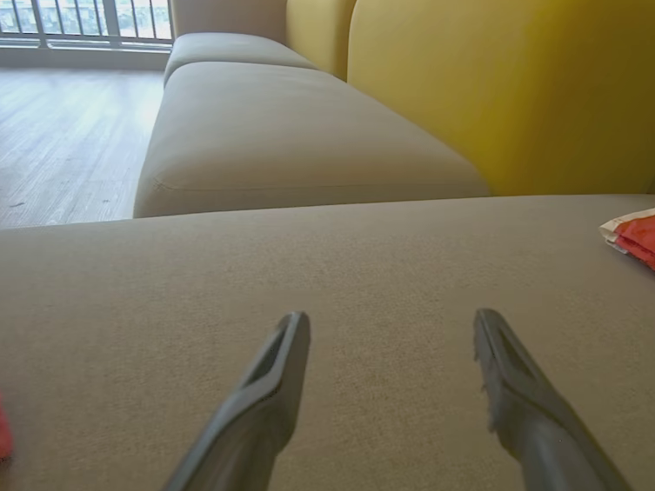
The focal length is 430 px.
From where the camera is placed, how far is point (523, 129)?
2.225ft

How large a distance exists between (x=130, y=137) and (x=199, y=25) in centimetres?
101.3

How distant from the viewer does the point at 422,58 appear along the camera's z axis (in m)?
0.988

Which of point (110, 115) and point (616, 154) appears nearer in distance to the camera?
point (616, 154)

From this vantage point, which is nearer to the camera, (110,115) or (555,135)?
(555,135)

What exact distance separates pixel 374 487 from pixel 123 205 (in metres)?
1.308

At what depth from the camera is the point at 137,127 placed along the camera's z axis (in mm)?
1997

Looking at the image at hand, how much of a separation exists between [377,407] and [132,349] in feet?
0.474

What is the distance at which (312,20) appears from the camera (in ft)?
6.200

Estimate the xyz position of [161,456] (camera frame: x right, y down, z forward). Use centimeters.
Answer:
(-7.5, 9.6, 20.1)

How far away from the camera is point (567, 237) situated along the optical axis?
40.3 cm

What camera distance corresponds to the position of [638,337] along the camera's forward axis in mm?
274

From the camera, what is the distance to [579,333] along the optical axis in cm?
27.5

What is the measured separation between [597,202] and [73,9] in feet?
12.091

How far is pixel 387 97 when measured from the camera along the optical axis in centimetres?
118.5

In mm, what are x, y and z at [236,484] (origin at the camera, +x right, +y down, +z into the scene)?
(-13, 35, 63)

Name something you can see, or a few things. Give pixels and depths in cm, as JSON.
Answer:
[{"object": "yellow backrest", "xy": [528, 69], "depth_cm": 65.4}]

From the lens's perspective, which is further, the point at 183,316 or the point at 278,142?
the point at 278,142
